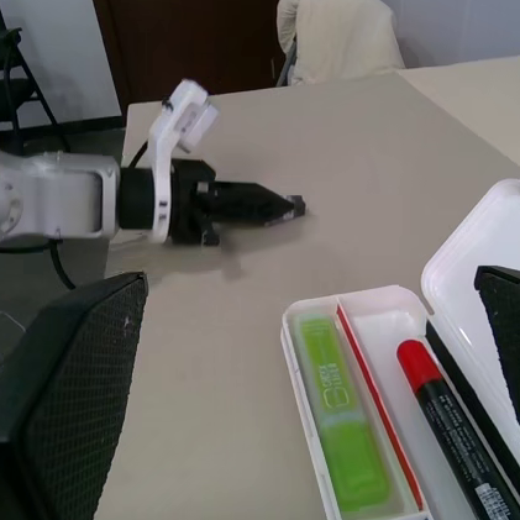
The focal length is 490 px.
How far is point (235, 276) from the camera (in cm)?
36.3
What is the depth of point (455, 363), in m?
0.257
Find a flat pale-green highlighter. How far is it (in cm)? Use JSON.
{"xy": [346, 418], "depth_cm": 24.7}
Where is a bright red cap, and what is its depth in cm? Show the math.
Location: (419, 363)
Edge pixels: (403, 371), (430, 356)
Apparent size = sqrt((430 - 403)**2 + (371 - 356)**2) = 31 px
True size ~ 1.7 cm
Distance from the camera = focal length * true size / apparent size = 490 * 1.7 / 31 = 26.9 cm
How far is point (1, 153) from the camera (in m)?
0.327
